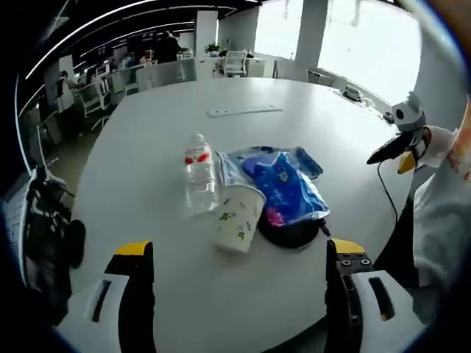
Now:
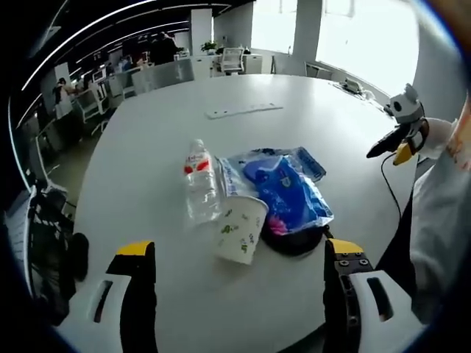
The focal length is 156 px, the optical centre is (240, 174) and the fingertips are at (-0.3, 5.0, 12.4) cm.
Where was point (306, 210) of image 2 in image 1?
[303, 204]
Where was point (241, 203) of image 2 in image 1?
[239, 191]
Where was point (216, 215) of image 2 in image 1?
[215, 205]
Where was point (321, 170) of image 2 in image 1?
[318, 168]
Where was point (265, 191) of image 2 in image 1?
[263, 185]
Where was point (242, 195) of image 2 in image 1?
[240, 184]
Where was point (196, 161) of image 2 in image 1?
[196, 153]
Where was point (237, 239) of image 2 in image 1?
[234, 226]
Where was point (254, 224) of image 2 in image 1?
[251, 213]
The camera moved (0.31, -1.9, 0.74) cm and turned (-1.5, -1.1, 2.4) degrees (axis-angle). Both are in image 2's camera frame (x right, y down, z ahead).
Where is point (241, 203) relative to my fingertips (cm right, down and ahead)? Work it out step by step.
Same point in image 1: (239, 191)
Lens distortion: small
Without the rotation = (239, 191) rotated by (1.5, 1.1, -2.4) degrees = (243, 187)
Parallax in y = 187 − 203 = -16 px
Pixels from centre = 187 − 174 = 13 px
Depth = (focal length × move down − pixels from centre × move ahead) / parallax = (156 × (-1.9) − 13 × 0.74) / (-16) = (-296.4 − 9.62) / (-16) = -306.02 / (-16) = 19.1 cm
Right of the camera = (x − centre x) × depth / focal length = (241 − 240) × 19.1 / 156 = 0.1 cm
Down from the camera = (y − centre y) × depth / focal length = (203 − 174) × 19.1 / 156 = 3.6 cm
From the fingertips = (right, down, depth) − fingertips = (0.1, 3.6, 19.1) − (-0.3, 5.0, 12.4) = (0.4, -1.4, 6.7) cm
Is that point where the fingertips would close? no
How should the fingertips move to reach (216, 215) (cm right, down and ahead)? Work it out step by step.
Same point in image 1: (215, 205)
Lens distortion: small
Without the rotation = (215, 205) rotated by (1.5, 1.1, -2.4) degrees = (219, 202)
Parallax in y = 202 − 215 = -13 px
Pixels from centre = 202 − 174 = 28 px
Depth = (focal length × move down − pixels from centre × move ahead) / parallax = (156 × (-1.9) − 28 × 0.74) / (-13) = (-296.4 − 20.72) / (-13) = -317.12 / (-13) = 24.4 cm
Right of the camera = (x − centre x) × depth / focal length = (216 − 240) × 24.4 / 156 = -3.8 cm
Down from the camera = (y − centre y) × depth / focal length = (215 − 174) × 24.4 / 156 = 6.4 cm
From the fingertips = (right, down, depth) − fingertips = (-3.8, 6.4, 24.4) − (-0.3, 5.0, 12.4) = (-3.5, 1.4, 12.0) cm
Is that point where the fingertips would close? no
